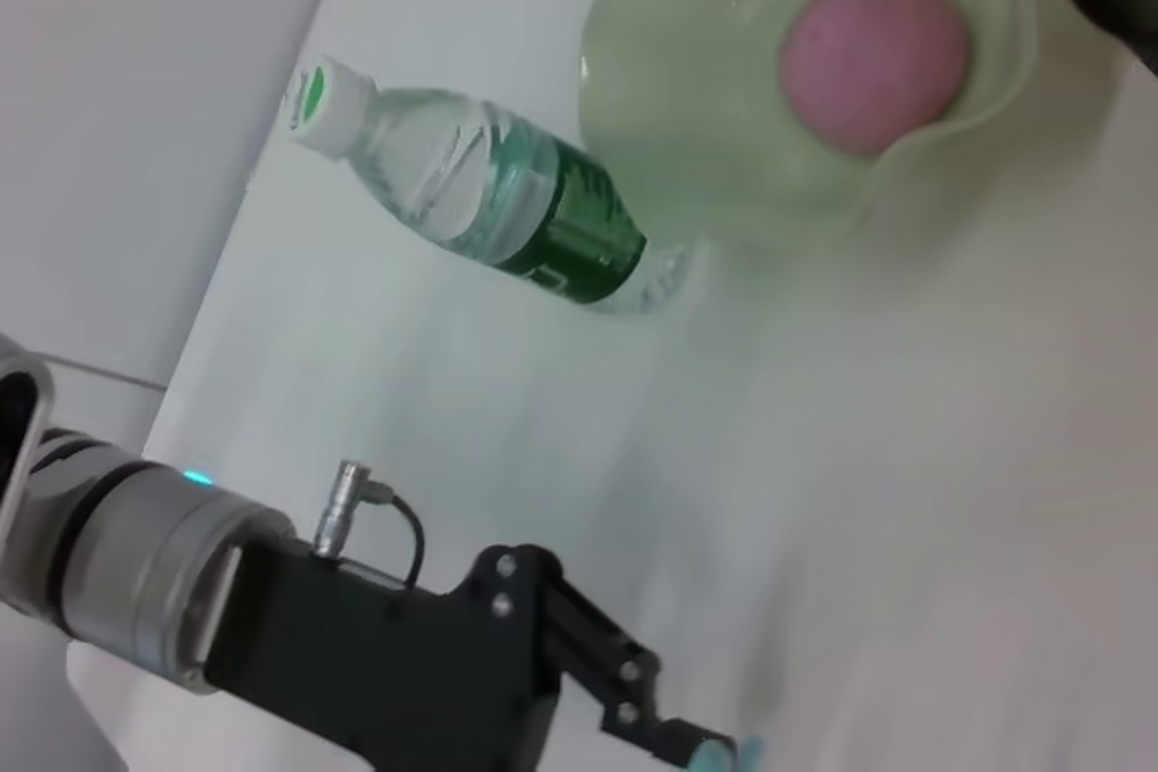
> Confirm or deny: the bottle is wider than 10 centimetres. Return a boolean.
false
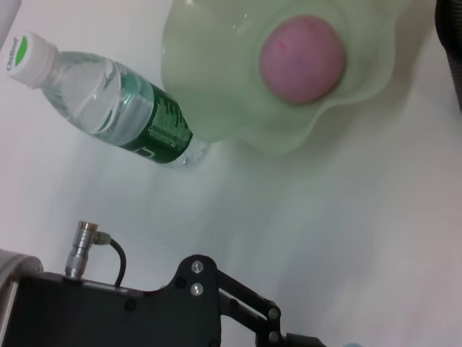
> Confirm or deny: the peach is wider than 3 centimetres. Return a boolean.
true
